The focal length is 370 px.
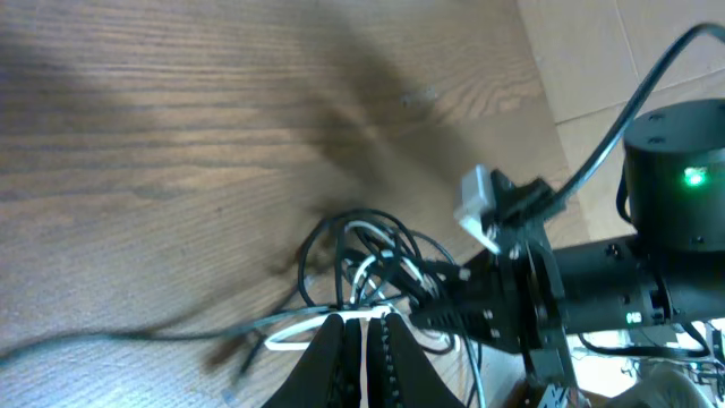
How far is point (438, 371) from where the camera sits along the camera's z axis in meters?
0.401

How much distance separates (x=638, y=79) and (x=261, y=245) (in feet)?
2.628

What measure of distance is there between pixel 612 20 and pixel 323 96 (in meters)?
0.684

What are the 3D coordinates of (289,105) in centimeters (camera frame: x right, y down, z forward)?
(-6.8, -8.8, 32.8)

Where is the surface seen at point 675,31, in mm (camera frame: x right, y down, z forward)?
(561, -313, 660)

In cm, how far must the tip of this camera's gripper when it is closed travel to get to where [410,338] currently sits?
2.0

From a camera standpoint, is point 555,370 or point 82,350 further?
point 555,370

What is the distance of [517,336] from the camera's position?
0.763 ft

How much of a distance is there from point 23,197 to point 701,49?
0.938 m

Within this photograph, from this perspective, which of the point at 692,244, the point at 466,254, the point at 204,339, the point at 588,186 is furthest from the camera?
the point at 588,186

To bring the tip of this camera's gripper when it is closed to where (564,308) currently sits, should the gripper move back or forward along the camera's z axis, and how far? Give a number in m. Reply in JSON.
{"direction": "forward", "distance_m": 0.125}

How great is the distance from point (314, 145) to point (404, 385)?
29.5cm

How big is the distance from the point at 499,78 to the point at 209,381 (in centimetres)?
64.5

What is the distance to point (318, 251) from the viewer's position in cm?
32.0

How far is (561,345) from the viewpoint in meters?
0.212

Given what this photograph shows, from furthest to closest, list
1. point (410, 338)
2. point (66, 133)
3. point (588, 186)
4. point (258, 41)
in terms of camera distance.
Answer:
point (588, 186) → point (258, 41) → point (66, 133) → point (410, 338)

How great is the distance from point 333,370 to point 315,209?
26.3 centimetres

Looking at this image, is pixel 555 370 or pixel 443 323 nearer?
pixel 555 370

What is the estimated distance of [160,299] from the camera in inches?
9.02

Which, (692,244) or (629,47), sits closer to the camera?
(692,244)

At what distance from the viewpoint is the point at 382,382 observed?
0.069 m

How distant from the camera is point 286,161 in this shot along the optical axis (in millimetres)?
314

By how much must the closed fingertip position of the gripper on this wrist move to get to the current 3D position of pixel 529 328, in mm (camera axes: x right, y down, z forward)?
(104, 44, 134)

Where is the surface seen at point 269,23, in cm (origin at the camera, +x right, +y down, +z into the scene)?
(-8.7, -16.3, 32.9)

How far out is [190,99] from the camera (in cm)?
26.7

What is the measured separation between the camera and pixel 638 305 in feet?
0.696

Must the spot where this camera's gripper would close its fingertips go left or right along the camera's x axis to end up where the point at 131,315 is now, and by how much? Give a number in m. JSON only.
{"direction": "left", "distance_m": 0.138}
